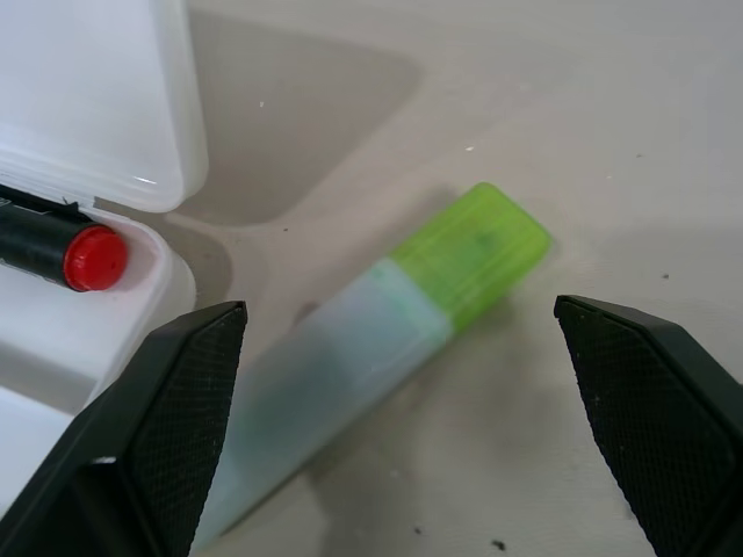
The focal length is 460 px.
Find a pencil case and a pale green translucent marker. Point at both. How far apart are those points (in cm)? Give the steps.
Pencil case: pixel (93, 152), depth: about 12.1 cm
Pale green translucent marker: pixel (383, 337), depth: about 10.3 cm
Gap across the image: about 9.1 cm
Depth gap = 12.1 - 10.3 = 1.8 cm
Total distance = sqrt(gap across the image^2 + depth gap^2) = sqrt(9.1^2 + 1.8^2) = 9.3 cm
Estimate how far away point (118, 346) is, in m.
0.12
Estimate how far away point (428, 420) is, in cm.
10.9
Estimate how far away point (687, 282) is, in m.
0.12
